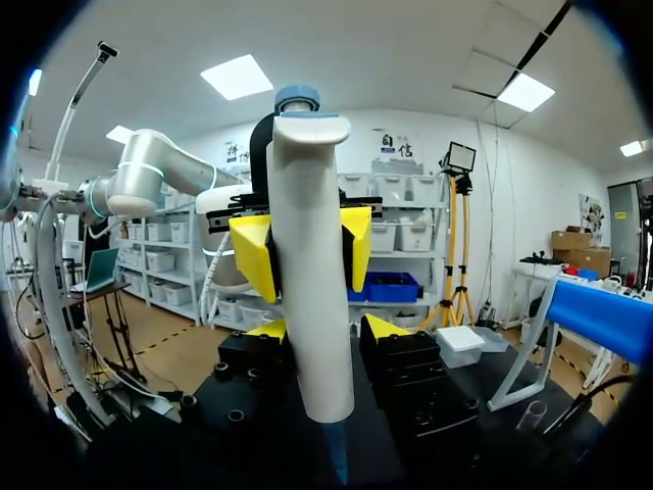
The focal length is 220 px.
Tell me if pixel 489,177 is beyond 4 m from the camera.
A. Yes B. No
B. No
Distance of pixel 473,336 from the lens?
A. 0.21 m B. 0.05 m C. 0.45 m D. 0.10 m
C. 0.45 m
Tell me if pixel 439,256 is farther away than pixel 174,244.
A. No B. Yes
A. No
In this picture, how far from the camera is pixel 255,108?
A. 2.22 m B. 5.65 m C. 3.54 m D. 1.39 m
A. 2.22 m
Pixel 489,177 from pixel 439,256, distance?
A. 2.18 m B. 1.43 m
B. 1.43 m
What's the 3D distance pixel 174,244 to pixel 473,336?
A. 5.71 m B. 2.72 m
B. 2.72 m
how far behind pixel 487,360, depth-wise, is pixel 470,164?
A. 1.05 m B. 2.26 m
A. 1.05 m
